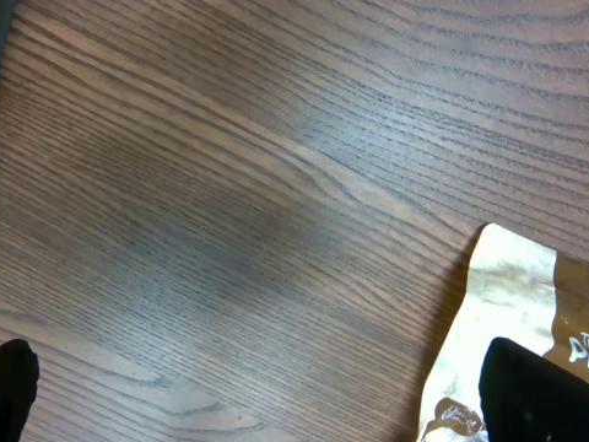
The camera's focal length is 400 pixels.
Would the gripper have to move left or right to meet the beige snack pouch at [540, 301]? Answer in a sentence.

To line up with the beige snack pouch at [540, 301], the gripper must shift right.

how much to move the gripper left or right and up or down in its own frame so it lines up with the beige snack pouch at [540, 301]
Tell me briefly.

Move the gripper 166 mm right and 66 mm down.

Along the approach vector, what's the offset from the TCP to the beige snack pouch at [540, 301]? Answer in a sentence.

The along-axis distance from the fingertips to the beige snack pouch at [540, 301] works out to 110 mm.

